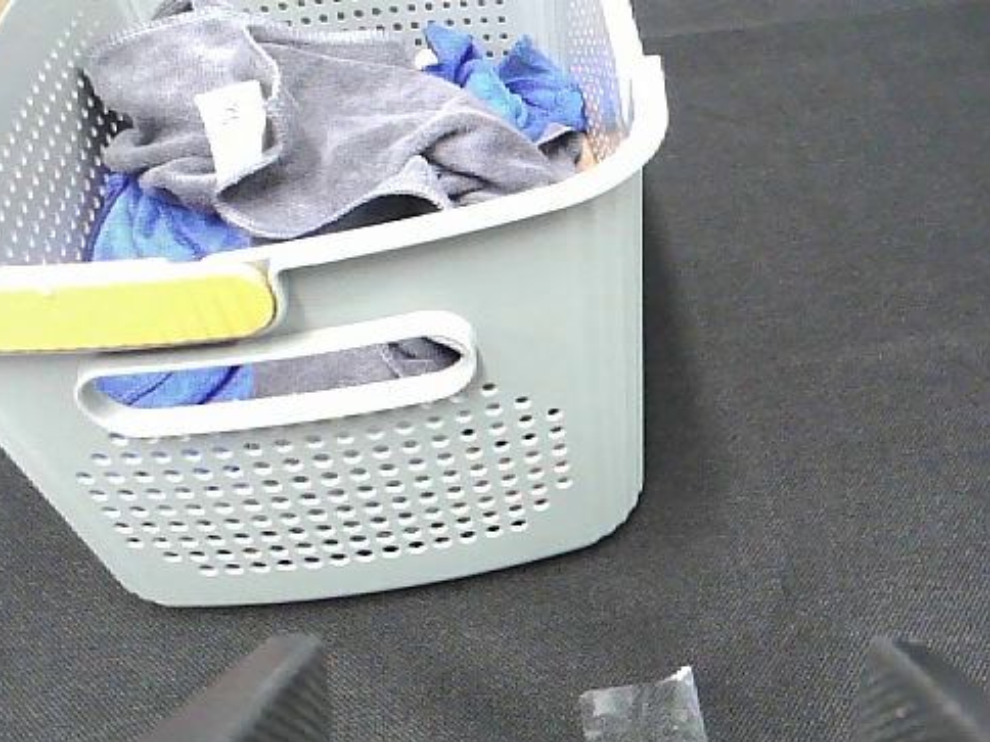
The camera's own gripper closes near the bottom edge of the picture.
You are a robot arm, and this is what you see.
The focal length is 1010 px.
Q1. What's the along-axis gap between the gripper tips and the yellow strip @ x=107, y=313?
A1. 16.0 cm from the fingertips.

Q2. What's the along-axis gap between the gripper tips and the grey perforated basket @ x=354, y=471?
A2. 22.2 cm from the fingertips.

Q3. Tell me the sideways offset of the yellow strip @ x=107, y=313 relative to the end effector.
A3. 12.5 cm left to line up with the yellow strip @ x=107, y=313.

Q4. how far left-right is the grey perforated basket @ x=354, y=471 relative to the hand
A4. Should be 8.0 cm left.

